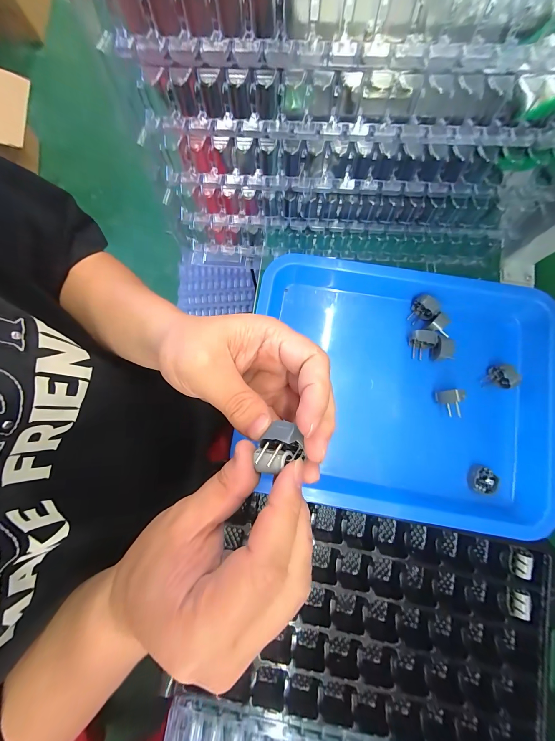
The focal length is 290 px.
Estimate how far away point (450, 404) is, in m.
0.30
